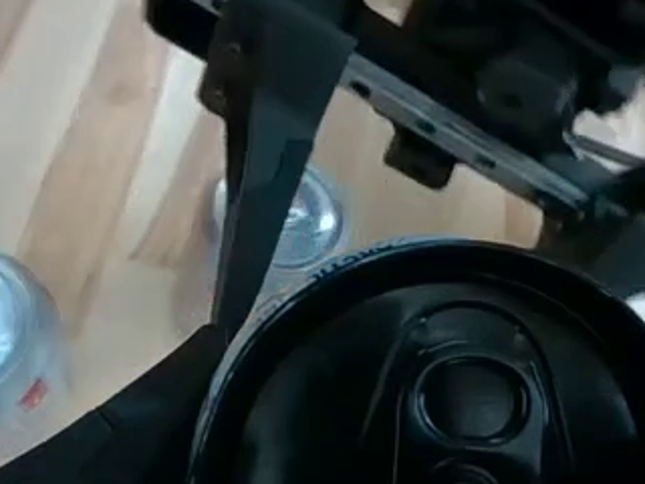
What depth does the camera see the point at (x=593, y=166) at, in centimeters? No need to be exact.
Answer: The depth is 18 centimeters.
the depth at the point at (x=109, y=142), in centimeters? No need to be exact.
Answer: Maybe 39 centimeters.
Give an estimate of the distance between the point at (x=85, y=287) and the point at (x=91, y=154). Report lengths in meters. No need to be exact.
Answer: Roughly 0.08 meters.
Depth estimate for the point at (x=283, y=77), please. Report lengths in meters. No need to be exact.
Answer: 0.15 meters from the camera.
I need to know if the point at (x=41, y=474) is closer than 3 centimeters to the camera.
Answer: No
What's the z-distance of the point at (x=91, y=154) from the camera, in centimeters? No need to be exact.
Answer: 38 centimeters.
